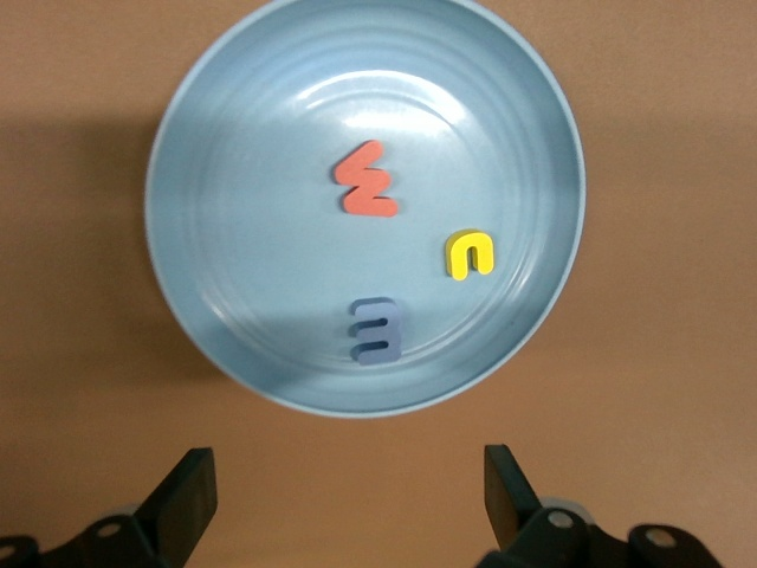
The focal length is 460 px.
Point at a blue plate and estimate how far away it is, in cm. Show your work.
Position in the image: (266, 263)
Edge pixels: (147, 208), (583, 208)
Size in the image = 583 − 147 = 436 px
Real size ≈ 19.4 cm
Depth = focal length × real size / size in the image = 460 × 19.4 / 436 = 20.5 cm
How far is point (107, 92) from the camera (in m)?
0.187
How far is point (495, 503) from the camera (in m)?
0.135
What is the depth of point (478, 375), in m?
0.244
